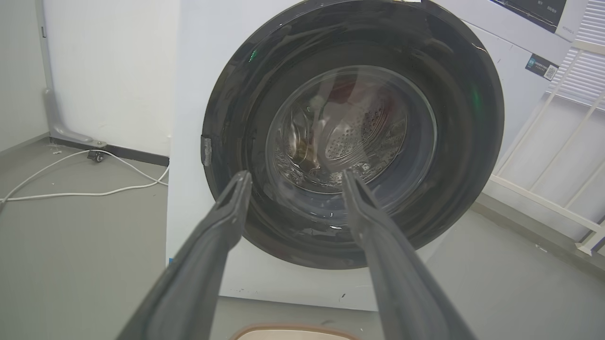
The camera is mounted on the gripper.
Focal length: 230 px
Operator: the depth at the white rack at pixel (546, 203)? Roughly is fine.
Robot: 125 cm.
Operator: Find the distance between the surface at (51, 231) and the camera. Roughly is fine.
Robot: 63 cm.
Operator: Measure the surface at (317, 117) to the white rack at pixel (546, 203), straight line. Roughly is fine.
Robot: 162 cm.
